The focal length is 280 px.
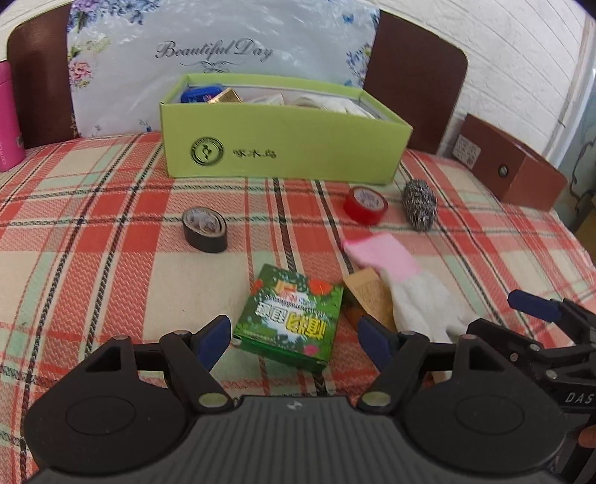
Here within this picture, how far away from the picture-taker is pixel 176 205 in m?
0.250

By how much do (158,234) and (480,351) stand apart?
240mm

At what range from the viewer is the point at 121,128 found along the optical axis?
14.11 inches

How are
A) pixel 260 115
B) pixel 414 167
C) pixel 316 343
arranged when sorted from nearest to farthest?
pixel 316 343 < pixel 260 115 < pixel 414 167

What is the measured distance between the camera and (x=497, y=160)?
0.398 m

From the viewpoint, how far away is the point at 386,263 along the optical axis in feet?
0.774

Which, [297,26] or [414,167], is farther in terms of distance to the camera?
[414,167]

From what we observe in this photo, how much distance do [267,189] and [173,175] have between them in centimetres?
10.7

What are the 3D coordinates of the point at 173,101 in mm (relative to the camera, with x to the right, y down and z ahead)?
(-134, -168, 255)

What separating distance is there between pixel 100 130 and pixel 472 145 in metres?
0.700

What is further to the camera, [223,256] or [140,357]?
[223,256]

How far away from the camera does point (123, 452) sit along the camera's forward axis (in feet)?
0.121

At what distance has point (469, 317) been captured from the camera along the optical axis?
8.06 inches

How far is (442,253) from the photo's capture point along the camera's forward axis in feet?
0.912

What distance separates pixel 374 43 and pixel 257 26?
7.25 inches

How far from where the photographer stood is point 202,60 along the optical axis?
31.6 centimetres

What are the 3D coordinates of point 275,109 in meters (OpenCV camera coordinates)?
(-0.018, -0.138, 0.244)

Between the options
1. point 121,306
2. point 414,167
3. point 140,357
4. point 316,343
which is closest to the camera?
point 140,357

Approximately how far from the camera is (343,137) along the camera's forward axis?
280 millimetres

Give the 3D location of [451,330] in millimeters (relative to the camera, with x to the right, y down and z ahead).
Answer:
(129, 64, 195)

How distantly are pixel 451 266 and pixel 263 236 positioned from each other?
0.200 metres

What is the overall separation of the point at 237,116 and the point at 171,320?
0.634ft

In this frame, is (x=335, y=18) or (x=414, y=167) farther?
(x=414, y=167)
